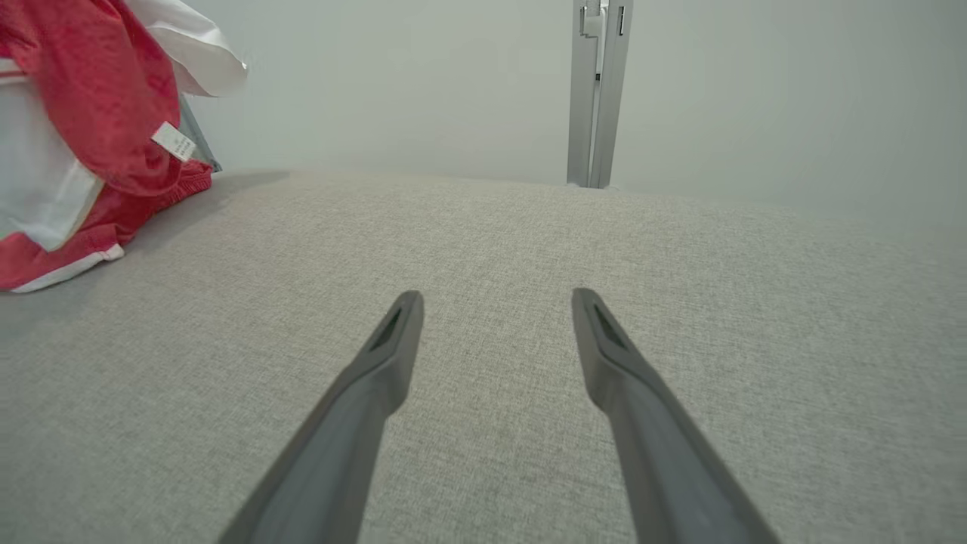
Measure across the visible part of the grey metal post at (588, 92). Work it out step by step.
True span: about 7.6 cm
Edges: (570, 92), (621, 94)
Span in pixels = sqrt((621 - 570)^2 + (94 - 92)^2) = 51 px
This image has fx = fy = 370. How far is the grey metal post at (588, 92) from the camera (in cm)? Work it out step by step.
Distance from the camera = focal length * true span / span in pixels = 370 * 7.6 / 51 = 55.1 cm
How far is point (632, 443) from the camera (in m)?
0.068
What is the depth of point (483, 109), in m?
0.656
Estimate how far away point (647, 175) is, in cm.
61.7
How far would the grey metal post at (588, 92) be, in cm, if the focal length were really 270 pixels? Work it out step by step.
Distance from the camera = focal length * true span / span in pixels = 270 * 7.6 / 51 = 40.2 cm
